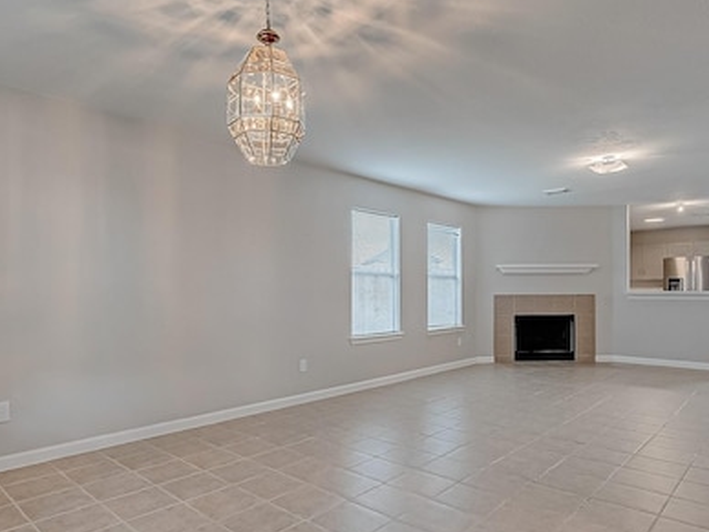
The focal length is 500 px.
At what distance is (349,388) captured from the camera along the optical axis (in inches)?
214

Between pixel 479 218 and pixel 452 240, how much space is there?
2.41ft

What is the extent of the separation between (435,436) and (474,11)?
116 inches

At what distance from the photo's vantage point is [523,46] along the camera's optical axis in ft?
8.51

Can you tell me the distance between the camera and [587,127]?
153 inches

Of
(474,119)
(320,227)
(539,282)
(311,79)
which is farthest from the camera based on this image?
(539,282)

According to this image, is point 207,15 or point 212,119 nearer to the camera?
point 207,15

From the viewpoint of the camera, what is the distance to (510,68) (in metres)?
2.86

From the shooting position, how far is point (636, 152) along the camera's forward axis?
4580mm

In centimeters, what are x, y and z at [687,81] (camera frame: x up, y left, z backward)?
(111, -201, -301)

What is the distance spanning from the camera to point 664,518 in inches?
97.6

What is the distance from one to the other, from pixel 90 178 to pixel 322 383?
2879mm

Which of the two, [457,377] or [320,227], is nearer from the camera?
[320,227]

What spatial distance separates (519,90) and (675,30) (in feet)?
2.97

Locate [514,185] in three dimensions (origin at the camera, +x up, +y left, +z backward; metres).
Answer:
(0.99, -1.98, -6.15)

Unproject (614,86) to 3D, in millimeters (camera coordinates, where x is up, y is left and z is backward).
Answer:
(1110, -1619, -3097)

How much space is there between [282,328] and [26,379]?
83.1 inches

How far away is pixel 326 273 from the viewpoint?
5.23 meters

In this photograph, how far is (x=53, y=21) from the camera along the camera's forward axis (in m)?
2.44

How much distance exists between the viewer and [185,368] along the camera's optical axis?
13.3 feet

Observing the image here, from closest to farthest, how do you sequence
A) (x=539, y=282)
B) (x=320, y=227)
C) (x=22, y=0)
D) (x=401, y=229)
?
(x=22, y=0) → (x=320, y=227) → (x=401, y=229) → (x=539, y=282)

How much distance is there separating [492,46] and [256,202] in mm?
2640

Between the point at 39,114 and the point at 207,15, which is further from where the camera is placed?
the point at 39,114
